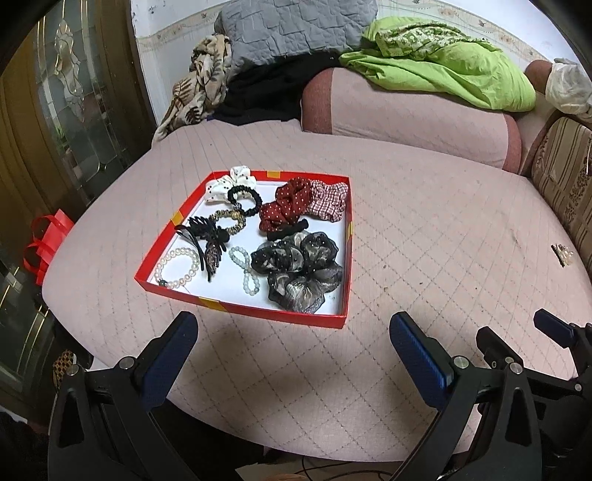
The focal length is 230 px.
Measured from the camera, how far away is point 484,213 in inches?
13.48

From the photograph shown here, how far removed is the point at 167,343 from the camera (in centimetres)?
7.5

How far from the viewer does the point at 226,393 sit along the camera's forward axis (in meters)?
0.185

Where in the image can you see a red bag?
[44,241]

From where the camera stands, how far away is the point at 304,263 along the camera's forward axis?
0.229 m

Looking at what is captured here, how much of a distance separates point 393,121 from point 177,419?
31.18 inches

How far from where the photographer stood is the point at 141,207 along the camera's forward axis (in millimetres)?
409

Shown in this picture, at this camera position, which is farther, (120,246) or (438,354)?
(120,246)

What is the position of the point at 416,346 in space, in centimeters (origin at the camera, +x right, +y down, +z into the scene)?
(5.0, 4.0, 7.7)

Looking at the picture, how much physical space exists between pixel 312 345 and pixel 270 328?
0.153 feet

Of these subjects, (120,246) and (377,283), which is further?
(120,246)

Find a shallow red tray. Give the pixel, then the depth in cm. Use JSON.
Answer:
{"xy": [244, 310], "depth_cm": 22.8}

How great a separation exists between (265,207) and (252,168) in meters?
0.204

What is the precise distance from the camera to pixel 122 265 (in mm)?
296

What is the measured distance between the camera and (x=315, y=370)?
197 millimetres

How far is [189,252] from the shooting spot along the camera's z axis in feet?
0.986

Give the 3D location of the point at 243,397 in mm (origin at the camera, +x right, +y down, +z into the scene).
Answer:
(-49, 147, 182)

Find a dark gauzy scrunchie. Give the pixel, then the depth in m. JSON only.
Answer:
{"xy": [299, 269], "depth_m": 0.229}

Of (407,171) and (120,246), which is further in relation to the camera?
(407,171)

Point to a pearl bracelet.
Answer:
[176, 266]

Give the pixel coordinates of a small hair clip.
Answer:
[562, 254]

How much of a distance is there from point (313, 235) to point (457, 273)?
0.216 meters

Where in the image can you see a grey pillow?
(296, 26)
